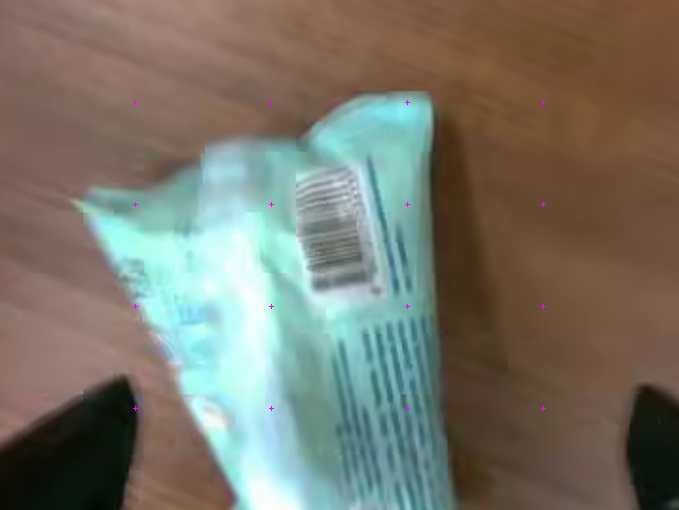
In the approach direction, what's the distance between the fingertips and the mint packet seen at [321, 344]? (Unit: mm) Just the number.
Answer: 20
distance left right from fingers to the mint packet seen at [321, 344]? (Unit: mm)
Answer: left 11
